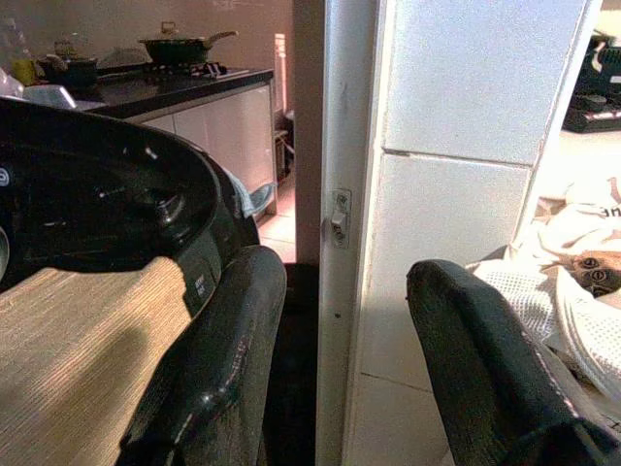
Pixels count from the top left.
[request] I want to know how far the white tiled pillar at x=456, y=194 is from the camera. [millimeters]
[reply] About 344 millimeters from the camera.
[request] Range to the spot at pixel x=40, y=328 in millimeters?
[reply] Approximately 174 millimeters.
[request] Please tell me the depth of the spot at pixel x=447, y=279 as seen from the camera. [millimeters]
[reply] It's about 85 millimeters away.
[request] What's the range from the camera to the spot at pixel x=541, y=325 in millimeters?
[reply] Roughly 239 millimeters from the viewpoint.
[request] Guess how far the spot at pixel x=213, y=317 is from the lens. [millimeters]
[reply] It's roughly 69 millimeters from the lens.
